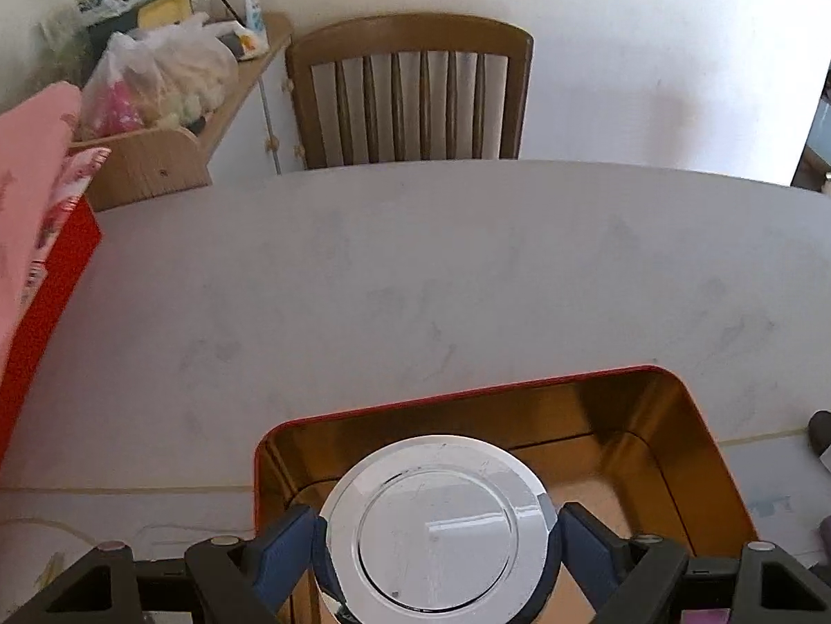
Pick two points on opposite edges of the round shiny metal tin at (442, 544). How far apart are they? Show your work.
Actual span ≈ 6.4 cm
Edge pixels: (325, 550), (556, 540)
Span in pixels = sqrt((556 - 325)^2 + (550 - 540)^2) = 231 px
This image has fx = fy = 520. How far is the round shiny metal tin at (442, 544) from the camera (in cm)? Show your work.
Distance = focal length * actual span / span in pixels = 520 * 6.4 / 231 = 14.4 cm
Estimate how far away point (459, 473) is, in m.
0.15
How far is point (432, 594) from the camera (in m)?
0.13
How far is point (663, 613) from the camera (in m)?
0.07
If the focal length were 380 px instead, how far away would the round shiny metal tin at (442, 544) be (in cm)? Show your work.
Distance = focal length * actual span / span in pixels = 380 * 6.4 / 231 = 10.5 cm
